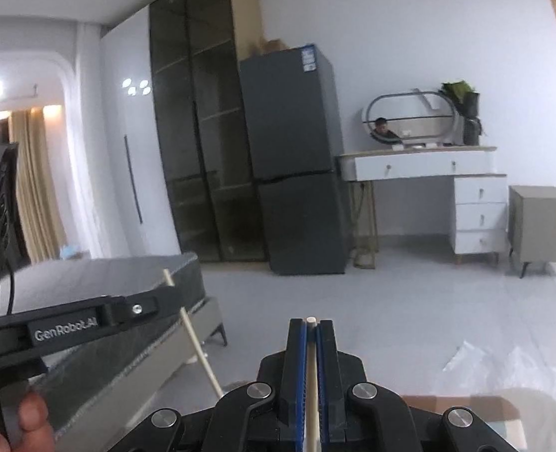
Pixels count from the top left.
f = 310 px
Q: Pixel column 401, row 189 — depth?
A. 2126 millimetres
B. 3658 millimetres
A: A
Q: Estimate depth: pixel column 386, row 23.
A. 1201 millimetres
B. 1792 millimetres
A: B
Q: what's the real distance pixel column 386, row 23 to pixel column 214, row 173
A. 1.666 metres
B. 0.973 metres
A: A
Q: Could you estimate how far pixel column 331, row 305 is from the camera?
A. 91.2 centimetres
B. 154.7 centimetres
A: B
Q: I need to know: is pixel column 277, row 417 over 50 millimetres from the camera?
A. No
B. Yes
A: B
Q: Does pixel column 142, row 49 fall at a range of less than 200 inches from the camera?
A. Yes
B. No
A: A
